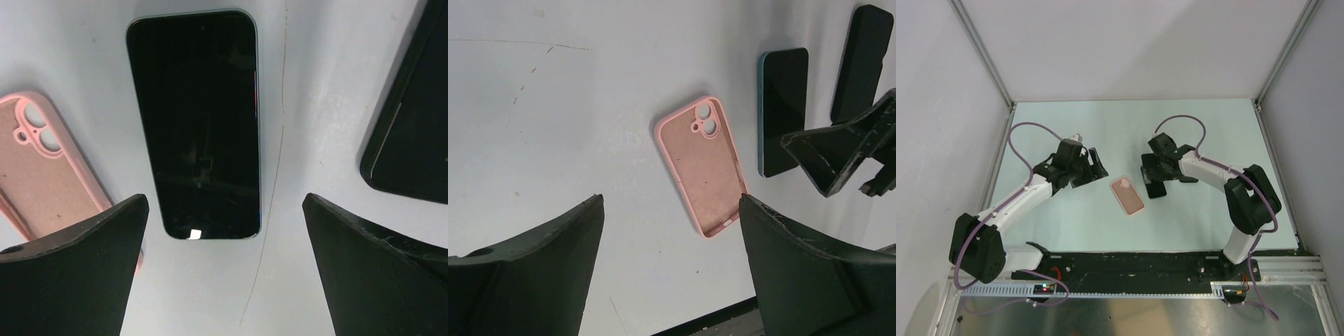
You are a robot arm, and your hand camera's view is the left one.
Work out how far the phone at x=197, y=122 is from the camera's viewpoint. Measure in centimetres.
16.8 centimetres.
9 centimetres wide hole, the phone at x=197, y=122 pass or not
Yes.
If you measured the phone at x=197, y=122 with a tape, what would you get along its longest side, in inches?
5.8 inches.
